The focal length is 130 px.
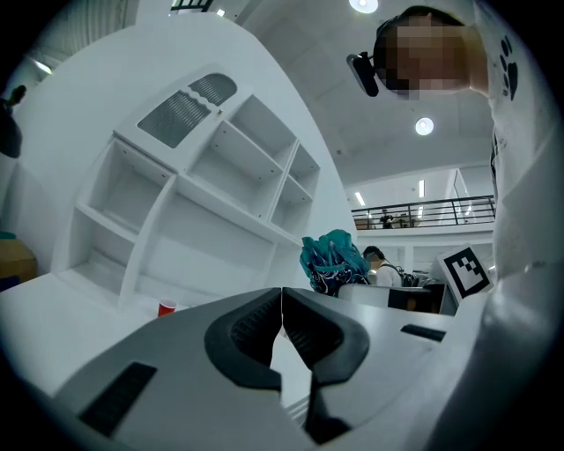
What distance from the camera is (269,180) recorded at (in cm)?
79.6

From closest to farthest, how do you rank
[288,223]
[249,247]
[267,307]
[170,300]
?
1. [267,307]
2. [170,300]
3. [249,247]
4. [288,223]

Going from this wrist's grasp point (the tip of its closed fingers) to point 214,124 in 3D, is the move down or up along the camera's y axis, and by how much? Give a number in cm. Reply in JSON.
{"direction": "up", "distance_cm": 47.3}

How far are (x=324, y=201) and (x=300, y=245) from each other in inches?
35.27

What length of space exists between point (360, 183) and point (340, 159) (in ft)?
4.532

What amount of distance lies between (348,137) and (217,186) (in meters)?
5.455

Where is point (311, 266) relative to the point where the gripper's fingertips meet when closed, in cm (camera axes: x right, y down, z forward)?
(3.6, 0.9, 7.8)

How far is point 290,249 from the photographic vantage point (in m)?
0.848

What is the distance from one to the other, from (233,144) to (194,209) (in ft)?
1.301

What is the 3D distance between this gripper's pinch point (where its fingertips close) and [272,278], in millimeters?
797

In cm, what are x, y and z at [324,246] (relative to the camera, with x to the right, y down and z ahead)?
(6.6, 3.4, 19.5)

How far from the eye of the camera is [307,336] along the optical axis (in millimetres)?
73

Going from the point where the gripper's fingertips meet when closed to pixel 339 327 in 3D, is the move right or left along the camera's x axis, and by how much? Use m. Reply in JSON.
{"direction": "right", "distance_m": 0.021}

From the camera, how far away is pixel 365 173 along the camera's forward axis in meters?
5.068

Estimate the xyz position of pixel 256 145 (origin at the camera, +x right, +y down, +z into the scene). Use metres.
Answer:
(-0.124, -0.388, 0.596)

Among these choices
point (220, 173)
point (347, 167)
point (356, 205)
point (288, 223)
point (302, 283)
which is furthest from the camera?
point (356, 205)

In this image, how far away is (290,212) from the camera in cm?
98.7

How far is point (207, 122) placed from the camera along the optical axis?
0.427 m

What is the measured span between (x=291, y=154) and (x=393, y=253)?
465.3cm

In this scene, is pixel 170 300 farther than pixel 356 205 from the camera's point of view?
No

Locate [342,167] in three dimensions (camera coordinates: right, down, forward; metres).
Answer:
(2.696, -2.498, 5.329)

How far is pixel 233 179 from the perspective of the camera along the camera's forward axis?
0.768 meters

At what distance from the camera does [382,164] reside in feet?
14.440

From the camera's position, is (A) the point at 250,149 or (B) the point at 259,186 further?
(B) the point at 259,186

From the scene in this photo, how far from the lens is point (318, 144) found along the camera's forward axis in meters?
1.518

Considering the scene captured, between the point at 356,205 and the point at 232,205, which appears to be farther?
the point at 356,205

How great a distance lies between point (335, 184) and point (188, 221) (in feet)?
5.741
